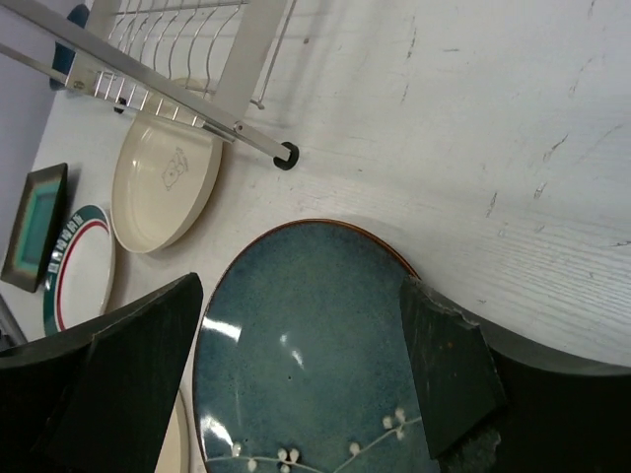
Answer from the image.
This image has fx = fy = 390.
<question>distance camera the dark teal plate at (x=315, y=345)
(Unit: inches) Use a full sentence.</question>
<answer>The distance from the camera to the dark teal plate at (x=315, y=345) is 10.4 in.</answer>
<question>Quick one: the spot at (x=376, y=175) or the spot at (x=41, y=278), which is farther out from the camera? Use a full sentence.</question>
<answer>For the spot at (x=41, y=278) versus the spot at (x=376, y=175), the deeper object is the spot at (x=41, y=278).</answer>
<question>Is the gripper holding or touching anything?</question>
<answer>The gripper's fingers are open on either side of the dark teal plate, but it doesn't clearly seem to be holding it.</answer>
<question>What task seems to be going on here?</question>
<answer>Probably putting dishes in a rack</answer>
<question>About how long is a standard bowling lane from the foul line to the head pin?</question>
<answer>It is about 60 feet, or roughly 18 metres, long.</answer>
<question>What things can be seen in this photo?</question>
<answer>There is a dark teal plate with a floral pattern, some whitish plates or dishes, a wire rack, a small dark-framed rectangular item and black gripper fingers on a scuffed white surface.</answer>
